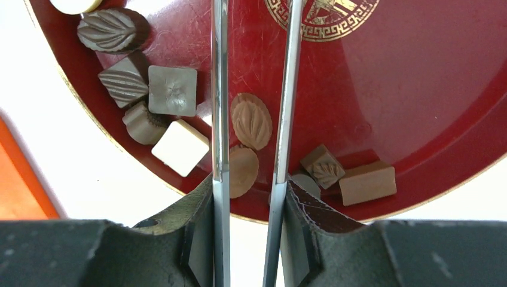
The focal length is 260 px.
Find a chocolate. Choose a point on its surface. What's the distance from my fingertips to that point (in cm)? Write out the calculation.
Where the fingertips would meet: pixel (249, 173), depth ≈ 15.0 cm
Chocolate: pixel (113, 29), depth ≈ 13.7 cm
Forward = object depth - fingertip depth = 13.7 - 15.0 = -1.3 cm
Right of the fingertips ≈ -7.2 cm
Down from the fingertips ≈ -7.8 cm
Total distance = √(forward² + right² + down²) = √((-1.3)² + (-7.2)² + (-7.8)²) = 10.7 cm
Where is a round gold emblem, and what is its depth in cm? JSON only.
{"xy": [333, 17], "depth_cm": 14.8}
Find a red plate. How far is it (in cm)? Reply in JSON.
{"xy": [402, 101], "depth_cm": 16.6}
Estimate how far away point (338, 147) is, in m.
0.176
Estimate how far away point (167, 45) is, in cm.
15.2
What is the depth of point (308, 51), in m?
0.154
